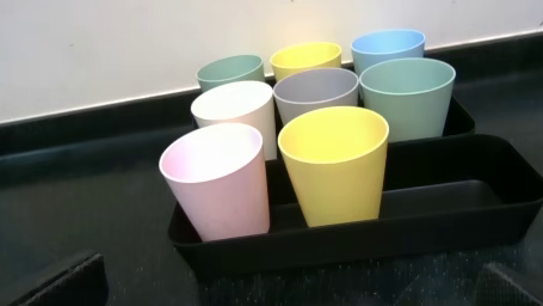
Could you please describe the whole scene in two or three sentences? Several plain cups in pastel and bright colours stand in rows in black trays on a dark surface. The front tray has empty space on its right side, and a pale wall runs along the background. Dark parts, likely the gripper's fingers, show at the bottom corners.
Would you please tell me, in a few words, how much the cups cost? Sorry, the photo can't show that.
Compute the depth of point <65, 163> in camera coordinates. 53.1cm
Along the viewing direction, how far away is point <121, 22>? 49.8cm
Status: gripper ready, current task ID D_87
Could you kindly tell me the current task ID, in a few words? The task ID is D_87.
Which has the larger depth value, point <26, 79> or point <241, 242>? point <26, 79>
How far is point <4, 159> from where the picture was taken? 58.4cm
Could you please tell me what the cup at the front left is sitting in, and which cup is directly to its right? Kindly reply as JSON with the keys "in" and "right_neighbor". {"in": "black tray", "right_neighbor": "yellow cup"}
